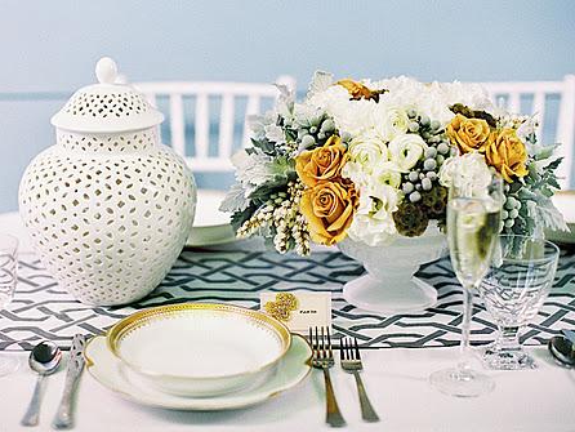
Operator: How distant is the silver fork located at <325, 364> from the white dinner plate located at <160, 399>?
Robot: 0.7 feet
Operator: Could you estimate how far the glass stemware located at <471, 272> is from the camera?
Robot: 5.6 feet
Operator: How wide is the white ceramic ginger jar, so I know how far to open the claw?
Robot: 0.7 feet
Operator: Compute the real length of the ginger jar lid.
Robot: 0.5 feet
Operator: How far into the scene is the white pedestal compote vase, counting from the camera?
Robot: 6.5 feet
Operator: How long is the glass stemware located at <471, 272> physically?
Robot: 0.8 feet
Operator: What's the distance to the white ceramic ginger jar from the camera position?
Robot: 6.2 feet
